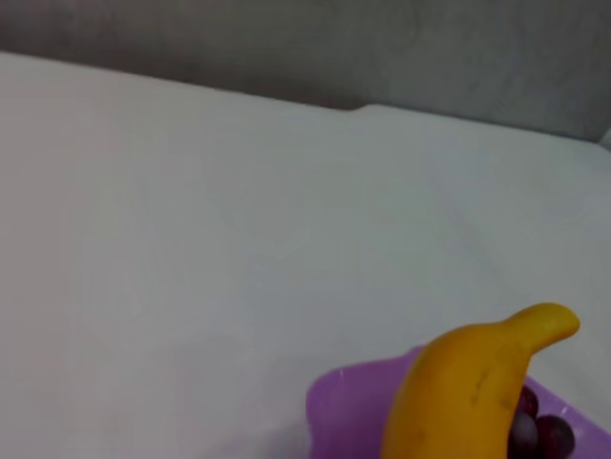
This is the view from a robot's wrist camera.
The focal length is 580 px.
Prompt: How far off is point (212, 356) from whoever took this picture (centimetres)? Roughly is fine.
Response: About 30cm

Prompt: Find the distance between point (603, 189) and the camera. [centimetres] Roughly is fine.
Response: About 66cm

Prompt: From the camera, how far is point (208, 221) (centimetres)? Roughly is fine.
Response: About 37cm

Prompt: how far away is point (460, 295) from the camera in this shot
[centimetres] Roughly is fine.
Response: About 41cm

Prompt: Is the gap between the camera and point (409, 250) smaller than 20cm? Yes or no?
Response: No

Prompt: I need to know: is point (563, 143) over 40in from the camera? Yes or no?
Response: No

